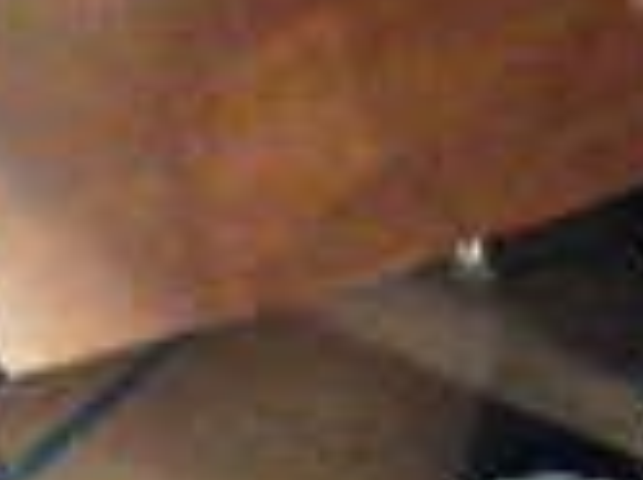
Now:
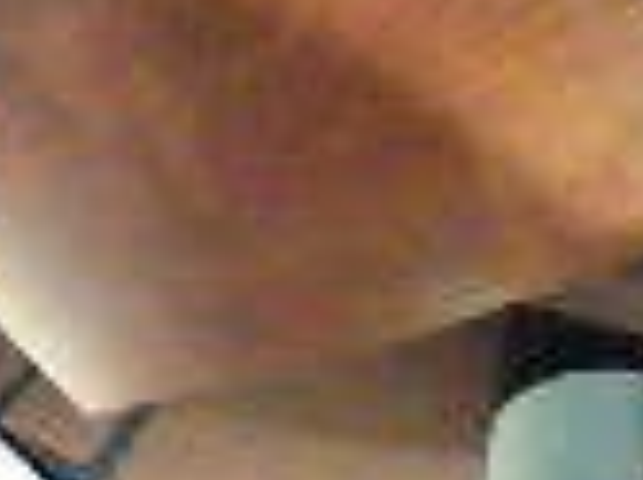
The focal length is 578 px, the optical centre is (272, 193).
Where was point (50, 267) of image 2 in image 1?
[0, 189]
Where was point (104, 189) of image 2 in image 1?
[64, 99]
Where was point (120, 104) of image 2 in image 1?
[94, 7]
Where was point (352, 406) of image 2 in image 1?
out of view
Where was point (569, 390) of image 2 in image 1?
out of view
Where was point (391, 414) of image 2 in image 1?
out of view
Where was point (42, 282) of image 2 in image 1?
out of view
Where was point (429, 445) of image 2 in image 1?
out of view
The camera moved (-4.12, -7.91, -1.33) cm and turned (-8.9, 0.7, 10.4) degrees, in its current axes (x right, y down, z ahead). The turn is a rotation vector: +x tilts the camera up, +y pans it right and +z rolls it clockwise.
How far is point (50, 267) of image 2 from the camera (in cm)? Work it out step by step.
Match in image 1: (0, 189)
Lens distortion: too large to triangulate
Depth by eye ≈ 39.3 cm
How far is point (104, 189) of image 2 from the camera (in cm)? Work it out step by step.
Match in image 1: (64, 99)
Lens distortion: too large to triangulate
Depth by eye ≈ 32.8 cm
